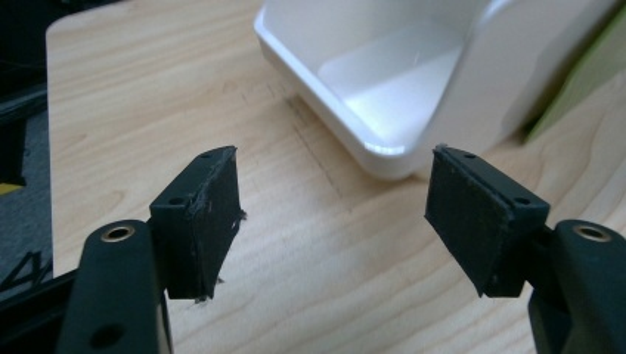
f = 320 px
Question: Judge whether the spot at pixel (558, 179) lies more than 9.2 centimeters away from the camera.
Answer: Yes.

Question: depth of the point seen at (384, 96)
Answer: The picture puts the point seen at (384, 96) at a depth of 22.9 centimeters.

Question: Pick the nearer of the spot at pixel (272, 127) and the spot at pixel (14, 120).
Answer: Comparing the spot at pixel (272, 127) and the spot at pixel (14, 120), the smaller distance from the camera belongs to the spot at pixel (272, 127).

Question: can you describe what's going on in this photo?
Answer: two black gripper fingers are open in the foreground, above a table. past them there's a shiny white container with rounded corners, and part of something greenish at the right edge. a bit of dark floor shows on the left.

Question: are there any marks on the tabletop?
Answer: yeah, there are some thin dark lines, like scratches or pencil marks, near the white container.

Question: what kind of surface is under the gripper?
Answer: it's a light tabletop with a wood look.

